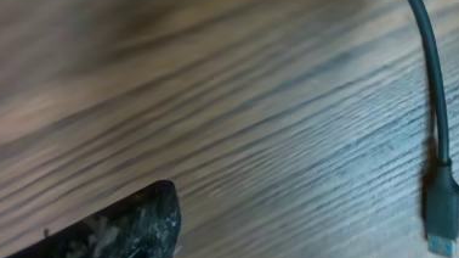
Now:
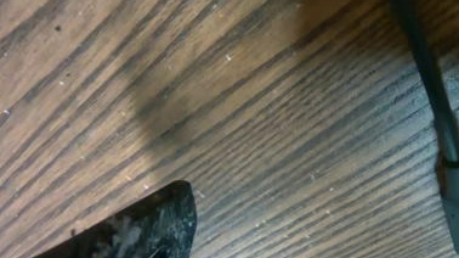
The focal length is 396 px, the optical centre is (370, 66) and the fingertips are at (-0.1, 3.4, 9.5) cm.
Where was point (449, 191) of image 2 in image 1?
[438, 183]
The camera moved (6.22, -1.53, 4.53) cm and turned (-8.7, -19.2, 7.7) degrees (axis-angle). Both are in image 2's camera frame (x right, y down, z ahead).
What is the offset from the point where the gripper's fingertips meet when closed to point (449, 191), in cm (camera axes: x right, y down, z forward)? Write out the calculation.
In image 1: (438, 183)
Lens distortion: small
Without the rotation = (438, 183) rotated by (8.7, 19.2, -7.7) degrees = (597, 110)
Shift in x = 597 - 449 = 148 px
Pixels from centre = 597 - 370 = 227 px
Depth = (focal length · move right - pixels from centre · move ahead) / shift = (396 · 6.22 - 227 · 4.53) / 148 = (2463.12 - 1028.31) / 148 = 1434.81 / 148 = 9.7 cm
Right of the camera = (x - centre x) · depth / focal length = (449 - 370) · 9.7 / 396 = 1.9 cm
Down from the camera = (y - centre y) · depth / focal length = (191 - 66) · 9.7 / 396 = 3.1 cm
Offset = (right, down, depth) - fingertips = (1.9, 3.1, 9.7) - (-0.1, 3.4, 9.5) = (2.0, -0.3, 0.2) cm
Between the fingers? maybe
